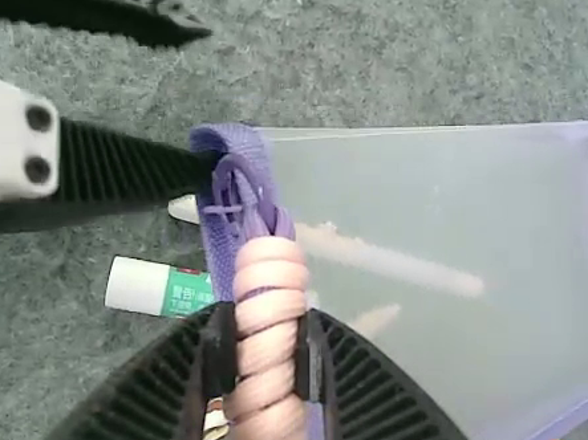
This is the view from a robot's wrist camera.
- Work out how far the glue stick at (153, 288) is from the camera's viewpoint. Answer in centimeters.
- ~22.2 centimetres.
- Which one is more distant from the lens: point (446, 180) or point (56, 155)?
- Point (446, 180).
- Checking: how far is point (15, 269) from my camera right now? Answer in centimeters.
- ~23.1 centimetres.
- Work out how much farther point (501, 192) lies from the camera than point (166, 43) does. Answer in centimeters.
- ~10.6 centimetres.
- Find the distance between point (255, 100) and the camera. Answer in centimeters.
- ~26.7 centimetres.
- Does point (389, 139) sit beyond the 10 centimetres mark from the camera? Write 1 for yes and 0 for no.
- 1
